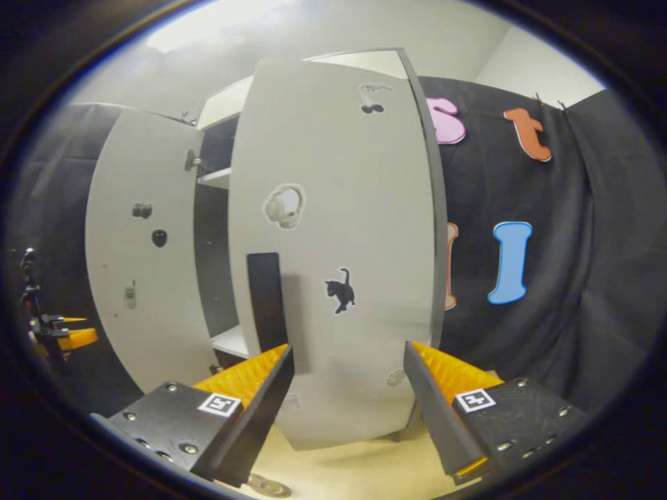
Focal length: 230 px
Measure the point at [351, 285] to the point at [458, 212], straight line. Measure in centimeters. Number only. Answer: 52.2
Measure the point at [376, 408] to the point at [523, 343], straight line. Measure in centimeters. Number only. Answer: 73.1
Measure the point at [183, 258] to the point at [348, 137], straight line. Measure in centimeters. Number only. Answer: 42.6
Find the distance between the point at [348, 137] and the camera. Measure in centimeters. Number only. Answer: 28.5
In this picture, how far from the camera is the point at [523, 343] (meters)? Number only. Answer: 0.571
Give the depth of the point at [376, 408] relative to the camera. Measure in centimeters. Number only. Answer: 31.2
